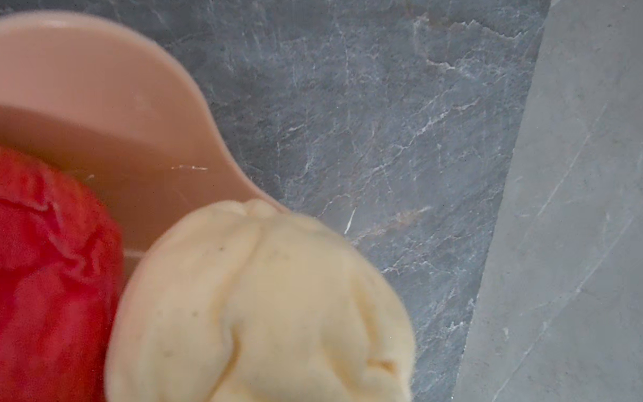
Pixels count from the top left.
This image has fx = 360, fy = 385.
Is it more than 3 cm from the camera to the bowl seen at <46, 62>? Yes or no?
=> yes
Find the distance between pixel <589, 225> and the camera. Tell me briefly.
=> Approximately 31.8 cm.
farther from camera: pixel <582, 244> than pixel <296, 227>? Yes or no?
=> yes
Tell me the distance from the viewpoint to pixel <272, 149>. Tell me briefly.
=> The depth is 16.9 cm.
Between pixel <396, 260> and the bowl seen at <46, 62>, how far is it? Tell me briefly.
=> It's about 21.6 cm.
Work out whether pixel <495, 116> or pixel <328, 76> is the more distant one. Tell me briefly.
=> Pixel <495, 116> is the more distant one.
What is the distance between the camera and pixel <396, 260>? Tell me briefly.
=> I'd say 24.4 cm.
